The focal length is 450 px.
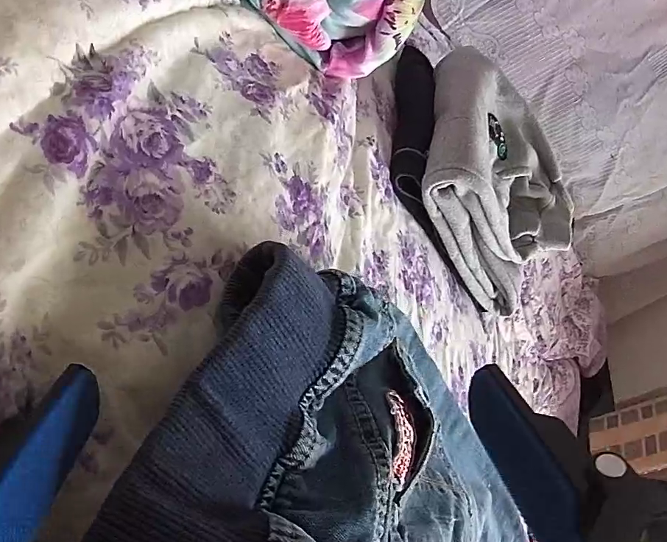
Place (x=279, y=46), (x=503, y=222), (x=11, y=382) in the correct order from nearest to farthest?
1. (x=11, y=382)
2. (x=279, y=46)
3. (x=503, y=222)

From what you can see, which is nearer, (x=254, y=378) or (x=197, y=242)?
(x=254, y=378)

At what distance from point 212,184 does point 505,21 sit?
644 millimetres

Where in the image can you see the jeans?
[323,498]

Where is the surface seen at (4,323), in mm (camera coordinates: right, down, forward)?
(-79, 14, 88)

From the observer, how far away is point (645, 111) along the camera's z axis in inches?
24.60

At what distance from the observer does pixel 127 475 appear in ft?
0.292

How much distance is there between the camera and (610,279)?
0.960 m

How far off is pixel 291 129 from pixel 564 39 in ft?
2.019

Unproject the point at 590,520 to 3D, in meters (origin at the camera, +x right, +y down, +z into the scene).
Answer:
(0.046, 0.043, 0.061)

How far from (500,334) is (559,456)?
22.94 inches

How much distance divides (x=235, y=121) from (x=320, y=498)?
152 millimetres

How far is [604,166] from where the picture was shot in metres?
0.713

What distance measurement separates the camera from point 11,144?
0.097m

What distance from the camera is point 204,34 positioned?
18.3 cm

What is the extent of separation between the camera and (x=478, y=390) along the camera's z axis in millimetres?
106

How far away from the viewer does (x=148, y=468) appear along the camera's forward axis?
3.62 inches

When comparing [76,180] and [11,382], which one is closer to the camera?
[11,382]

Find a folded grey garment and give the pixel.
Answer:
[492,173]
